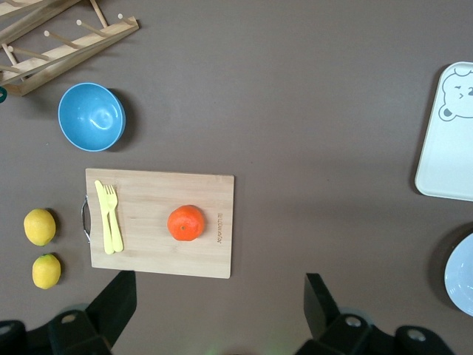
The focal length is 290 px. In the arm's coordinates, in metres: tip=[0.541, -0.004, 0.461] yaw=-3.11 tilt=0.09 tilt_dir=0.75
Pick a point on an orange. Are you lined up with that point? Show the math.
Orange: at (186, 222)
Going straight down, the gripper lands at: (248, 177)
Gap right in the picture ≈ -0.123 m
Gap up in the picture ≈ -0.078 m
Picture right, in the arm's axes = (cos(yaw), sin(yaw)) = (cos(-3.11), sin(-3.11)) = (-1.000, -0.032)
Picture up, in the arm's axes = (-sin(yaw), cos(yaw)) = (0.032, -1.000)
Move = gap right · picture right + gap up · picture up = -0.123 · (-1.000, -0.032) + (-0.078) · (0.032, -1.000) = (0.121, 0.082) m
Goal = tip + move = (0.541, -0.004) + (0.121, 0.082) = (0.662, 0.078) m
Length of the move = √(0.121² + 0.082²) = 0.146 m
Lined up (within 0.02 m)? 0.146 ≥ 0.02, so no
